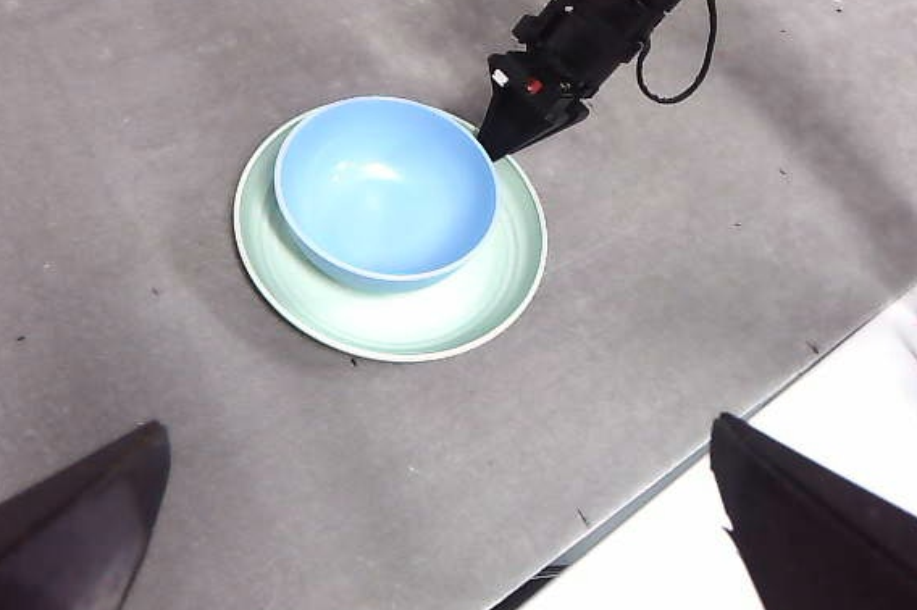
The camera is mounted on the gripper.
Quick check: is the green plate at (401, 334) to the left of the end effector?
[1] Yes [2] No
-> [1]
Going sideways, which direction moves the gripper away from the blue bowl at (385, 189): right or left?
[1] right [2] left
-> [1]
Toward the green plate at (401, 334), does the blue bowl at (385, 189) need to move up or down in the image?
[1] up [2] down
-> [2]
